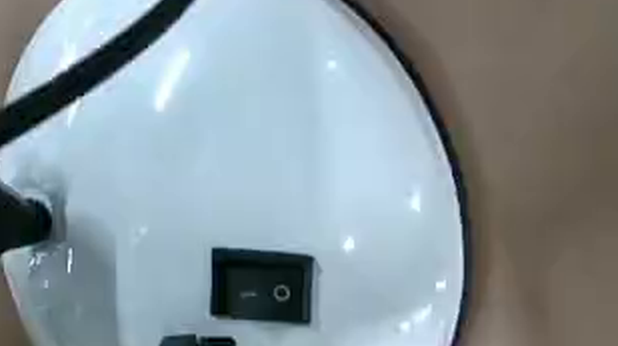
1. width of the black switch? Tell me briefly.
From the image, the width of the black switch is estimated at 0.7 inches.
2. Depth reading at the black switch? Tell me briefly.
The black switch is at a depth of 7.1 inches.
